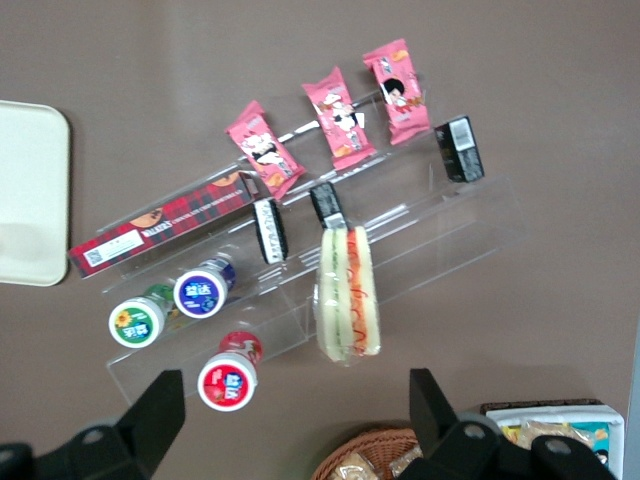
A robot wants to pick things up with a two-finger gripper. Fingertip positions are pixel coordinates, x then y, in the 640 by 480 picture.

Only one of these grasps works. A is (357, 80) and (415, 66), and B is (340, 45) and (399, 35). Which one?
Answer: A

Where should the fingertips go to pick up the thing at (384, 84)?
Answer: [[367, 103], [424, 91]]

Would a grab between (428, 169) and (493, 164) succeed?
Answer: Yes

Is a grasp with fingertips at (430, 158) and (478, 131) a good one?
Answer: Yes

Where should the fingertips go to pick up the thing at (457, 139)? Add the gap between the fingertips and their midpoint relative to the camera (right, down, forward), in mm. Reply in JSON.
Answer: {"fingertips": [[432, 161], [478, 139]], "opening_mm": 61, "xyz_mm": [157, -108, 460]}

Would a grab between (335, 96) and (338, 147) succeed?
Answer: No

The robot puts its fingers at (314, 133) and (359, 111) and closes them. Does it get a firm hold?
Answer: Yes

